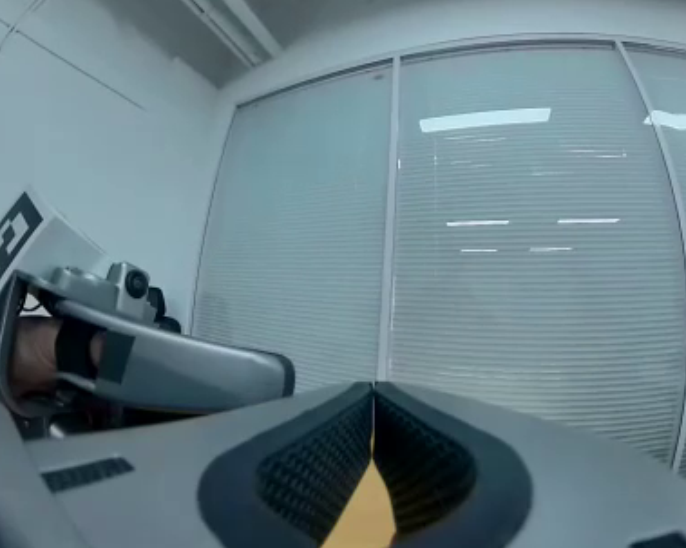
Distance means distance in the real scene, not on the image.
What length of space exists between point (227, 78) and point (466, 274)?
2103mm

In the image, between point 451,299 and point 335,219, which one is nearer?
point 451,299

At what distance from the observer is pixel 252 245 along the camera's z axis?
1.291 meters

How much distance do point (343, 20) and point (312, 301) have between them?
168.4 centimetres

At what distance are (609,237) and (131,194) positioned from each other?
216.7cm

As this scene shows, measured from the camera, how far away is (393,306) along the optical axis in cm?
96.5

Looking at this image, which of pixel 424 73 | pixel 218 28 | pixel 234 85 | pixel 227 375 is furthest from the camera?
pixel 234 85

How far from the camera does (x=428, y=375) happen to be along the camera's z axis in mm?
883

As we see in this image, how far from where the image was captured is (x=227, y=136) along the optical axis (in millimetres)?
1523

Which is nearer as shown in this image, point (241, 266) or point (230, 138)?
point (241, 266)

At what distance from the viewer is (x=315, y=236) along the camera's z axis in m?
1.143

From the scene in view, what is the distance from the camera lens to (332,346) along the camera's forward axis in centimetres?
104.9

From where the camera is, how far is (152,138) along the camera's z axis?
1.345 m

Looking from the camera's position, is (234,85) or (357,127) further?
(234,85)

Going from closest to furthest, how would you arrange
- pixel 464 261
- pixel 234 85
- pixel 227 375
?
pixel 227 375 → pixel 464 261 → pixel 234 85

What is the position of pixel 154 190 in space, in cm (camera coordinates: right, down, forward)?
(-110.6, -45.8, 139.9)

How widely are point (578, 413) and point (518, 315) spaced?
1.274 ft

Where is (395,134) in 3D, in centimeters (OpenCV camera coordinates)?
(21.4, -58.5, 104.0)

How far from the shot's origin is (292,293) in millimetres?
1156

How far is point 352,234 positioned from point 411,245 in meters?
0.246

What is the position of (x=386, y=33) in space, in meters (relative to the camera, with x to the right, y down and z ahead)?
(0.207, -1.289, 1.131)

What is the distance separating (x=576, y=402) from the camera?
2.157 ft

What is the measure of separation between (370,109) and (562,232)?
0.958m
